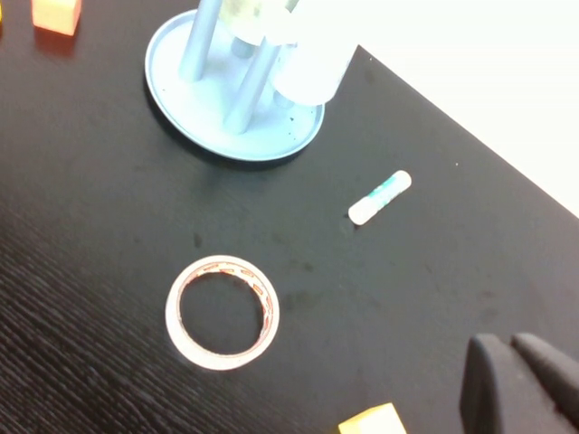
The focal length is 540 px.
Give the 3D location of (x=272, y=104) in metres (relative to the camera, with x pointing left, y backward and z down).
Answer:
(0.010, -0.576, -0.126)

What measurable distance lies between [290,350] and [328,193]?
17.0cm

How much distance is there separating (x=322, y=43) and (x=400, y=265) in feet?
0.77

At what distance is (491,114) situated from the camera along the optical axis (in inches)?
26.40

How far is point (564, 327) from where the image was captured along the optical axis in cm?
60.8

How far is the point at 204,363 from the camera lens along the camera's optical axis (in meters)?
0.44

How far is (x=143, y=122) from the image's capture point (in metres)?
0.52

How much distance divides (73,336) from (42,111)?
0.672ft

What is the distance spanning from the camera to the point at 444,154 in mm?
650

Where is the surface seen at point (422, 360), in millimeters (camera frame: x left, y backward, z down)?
(-133, -524, 130)

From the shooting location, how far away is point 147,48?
1.754ft

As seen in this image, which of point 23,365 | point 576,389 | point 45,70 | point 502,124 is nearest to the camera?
point 576,389

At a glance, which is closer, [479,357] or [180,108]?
[479,357]

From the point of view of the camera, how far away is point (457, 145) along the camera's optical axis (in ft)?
2.18

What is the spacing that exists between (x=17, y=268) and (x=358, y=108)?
0.39m

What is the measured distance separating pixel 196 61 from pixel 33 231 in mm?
221

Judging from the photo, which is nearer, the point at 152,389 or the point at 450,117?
the point at 152,389

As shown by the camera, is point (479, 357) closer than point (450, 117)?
Yes

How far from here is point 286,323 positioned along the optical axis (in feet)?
1.60

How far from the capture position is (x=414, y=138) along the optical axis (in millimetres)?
643

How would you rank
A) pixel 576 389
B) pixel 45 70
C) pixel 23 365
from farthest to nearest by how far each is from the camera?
pixel 45 70
pixel 23 365
pixel 576 389

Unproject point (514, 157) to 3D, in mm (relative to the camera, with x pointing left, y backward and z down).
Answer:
(-292, -694, -84)

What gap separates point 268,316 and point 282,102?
23.5 centimetres
